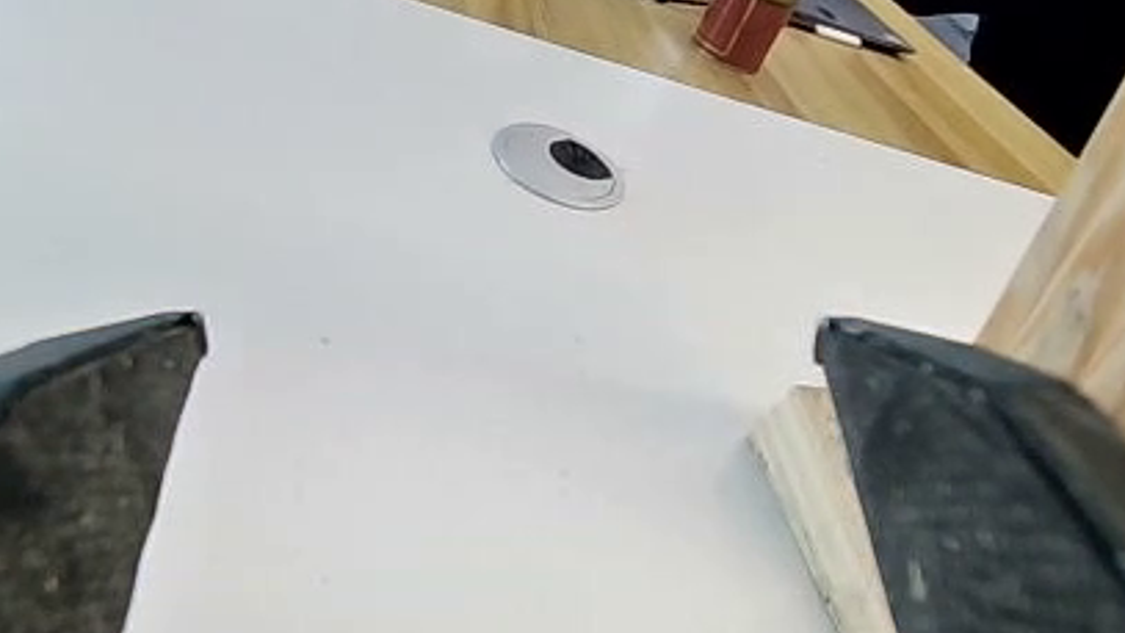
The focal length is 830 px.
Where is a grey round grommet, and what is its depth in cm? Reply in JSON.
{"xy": [540, 158], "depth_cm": 34.0}
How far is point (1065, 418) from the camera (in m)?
0.065
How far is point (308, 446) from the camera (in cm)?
19.8
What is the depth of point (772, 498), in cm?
24.0
